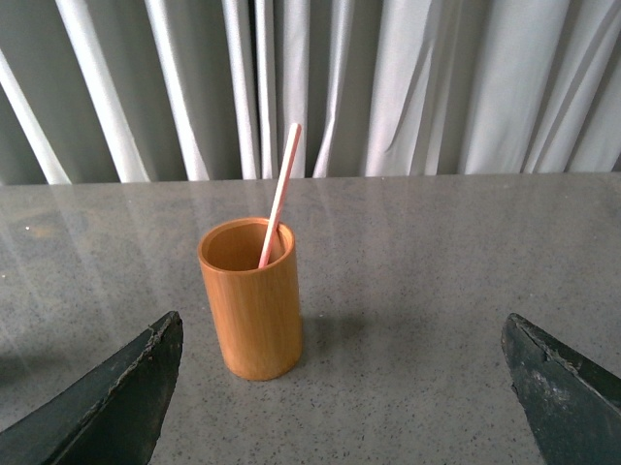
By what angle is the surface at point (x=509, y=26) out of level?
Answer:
About 88 degrees.
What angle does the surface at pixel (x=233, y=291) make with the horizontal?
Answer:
About 90 degrees.
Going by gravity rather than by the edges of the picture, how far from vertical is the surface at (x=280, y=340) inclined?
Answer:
About 0 degrees.
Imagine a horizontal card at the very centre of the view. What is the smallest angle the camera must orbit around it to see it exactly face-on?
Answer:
About 57 degrees.
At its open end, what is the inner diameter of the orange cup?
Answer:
About 3.1 inches.
